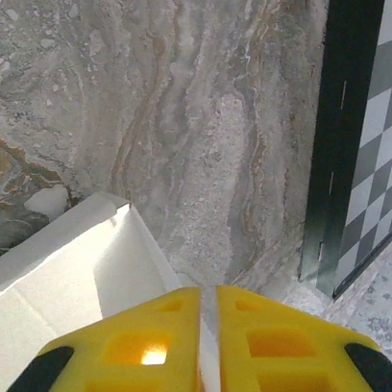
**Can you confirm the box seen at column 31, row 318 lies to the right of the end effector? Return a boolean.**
False

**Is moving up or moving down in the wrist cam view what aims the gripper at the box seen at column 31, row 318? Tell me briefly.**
Down, as the camera sees it.

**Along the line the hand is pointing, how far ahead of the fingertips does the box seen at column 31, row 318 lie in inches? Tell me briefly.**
2.3 in.

